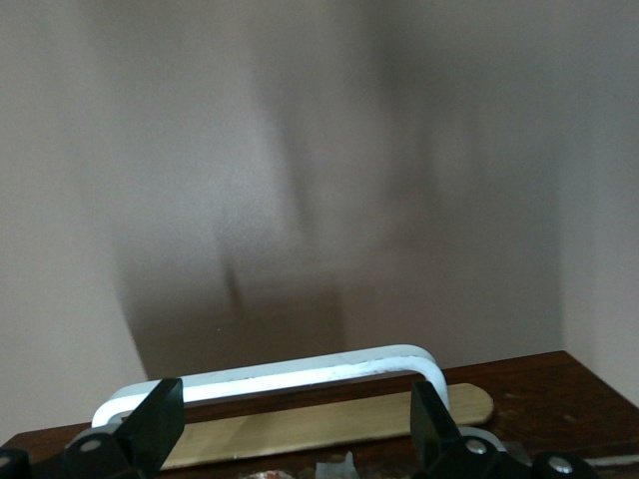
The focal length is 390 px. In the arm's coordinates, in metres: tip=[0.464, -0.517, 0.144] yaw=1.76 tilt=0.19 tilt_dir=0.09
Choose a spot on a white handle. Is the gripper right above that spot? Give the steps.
White handle: pixel (318, 369)
Where the gripper would land: (300, 374)
Error right in the image ≈ 0.007 m
Error up in the image ≈ 0.002 m
Image right, in the arm's axes = (cos(yaw), sin(yaw)) = (cos(1.76), sin(1.76)) = (-0.188, 0.982)
Image up, in the arm's axes = (-sin(yaw), cos(yaw)) = (-0.982, -0.188)
Move = error right * image right + error up * image up = 0.007 * (-0.188, 0.982) + 0.002 * (-0.982, -0.188) = (-0.003, 0.006) m
Target = tip + move = (0.464, -0.517) + (-0.003, 0.006) = (0.461, -0.511) m
Length of the move = sqrt((-0.003)^2 + 0.006^2) = 0.007 m
Lined up (within 0.02 m)? 0.007 < 0.02, so yes
